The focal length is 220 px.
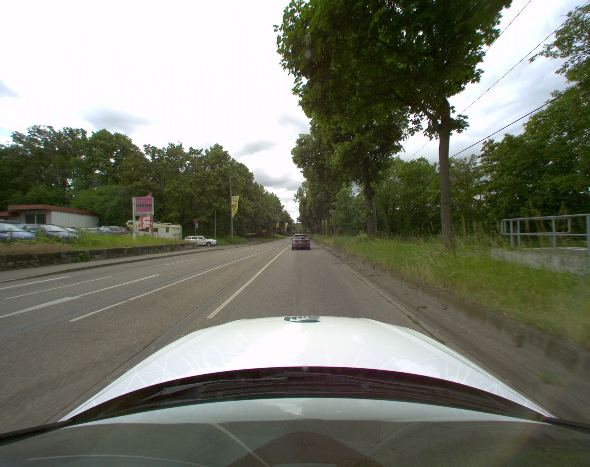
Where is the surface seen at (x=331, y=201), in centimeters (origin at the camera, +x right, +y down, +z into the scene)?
(410, -392, 2816)

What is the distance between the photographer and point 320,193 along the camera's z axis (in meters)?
28.5

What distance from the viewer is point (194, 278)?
7.82 meters

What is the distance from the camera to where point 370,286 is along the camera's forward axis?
620 centimetres

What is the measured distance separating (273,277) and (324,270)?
90.2 inches

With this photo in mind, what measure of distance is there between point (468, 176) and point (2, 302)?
32414 mm

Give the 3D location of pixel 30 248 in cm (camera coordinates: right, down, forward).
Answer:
(-1297, 79, 1067)

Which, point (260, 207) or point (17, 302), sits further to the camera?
point (260, 207)

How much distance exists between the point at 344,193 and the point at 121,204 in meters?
31.9

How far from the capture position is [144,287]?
6.68m

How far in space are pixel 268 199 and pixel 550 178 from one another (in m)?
65.3

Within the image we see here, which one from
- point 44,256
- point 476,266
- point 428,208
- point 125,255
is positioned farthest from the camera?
point 428,208

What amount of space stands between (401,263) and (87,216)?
41.5 m

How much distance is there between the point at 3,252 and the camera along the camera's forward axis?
9802 mm

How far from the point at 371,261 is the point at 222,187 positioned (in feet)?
111

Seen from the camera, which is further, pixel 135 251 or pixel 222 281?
pixel 135 251

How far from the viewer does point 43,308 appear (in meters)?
4.79

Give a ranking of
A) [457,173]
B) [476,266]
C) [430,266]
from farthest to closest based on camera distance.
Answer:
[457,173] > [430,266] > [476,266]

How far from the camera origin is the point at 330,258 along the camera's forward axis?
43.6ft

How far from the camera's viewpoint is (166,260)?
14017 mm

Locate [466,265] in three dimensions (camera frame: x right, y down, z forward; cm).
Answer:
(311, 60, 410)

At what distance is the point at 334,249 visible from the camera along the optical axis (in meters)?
17.5

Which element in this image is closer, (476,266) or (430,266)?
(476,266)
